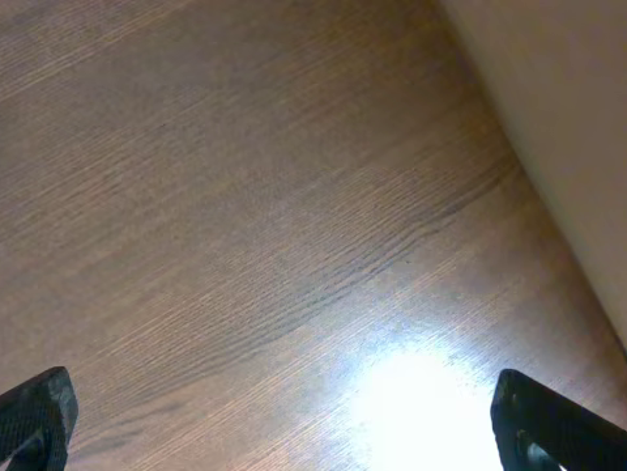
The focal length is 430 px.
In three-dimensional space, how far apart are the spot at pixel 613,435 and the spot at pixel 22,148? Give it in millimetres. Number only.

375

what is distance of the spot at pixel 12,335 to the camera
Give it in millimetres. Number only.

305

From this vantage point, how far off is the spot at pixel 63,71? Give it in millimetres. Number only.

317

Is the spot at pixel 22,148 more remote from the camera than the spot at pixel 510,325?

no

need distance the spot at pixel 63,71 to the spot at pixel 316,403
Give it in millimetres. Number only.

339

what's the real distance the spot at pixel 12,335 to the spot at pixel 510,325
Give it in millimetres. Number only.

421

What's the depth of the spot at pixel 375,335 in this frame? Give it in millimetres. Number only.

372

